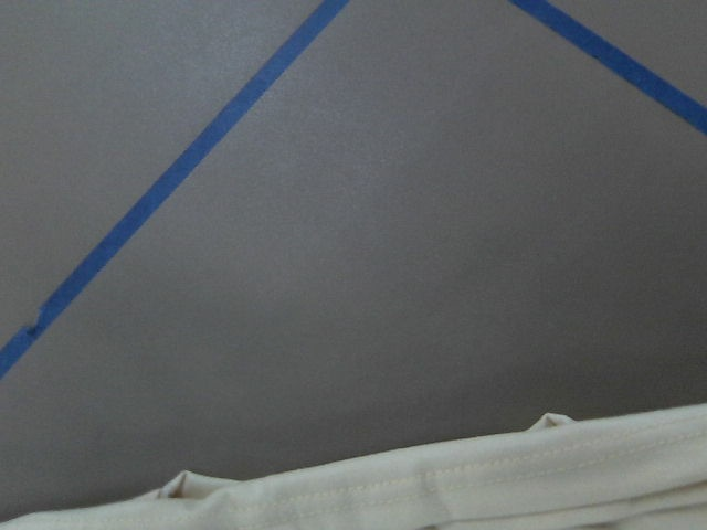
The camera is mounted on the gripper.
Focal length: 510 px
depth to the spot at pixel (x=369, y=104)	24 cm
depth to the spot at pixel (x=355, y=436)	21 cm
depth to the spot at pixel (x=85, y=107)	26 cm
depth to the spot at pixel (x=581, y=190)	22 cm
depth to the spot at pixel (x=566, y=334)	21 cm
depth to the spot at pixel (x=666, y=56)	22 cm
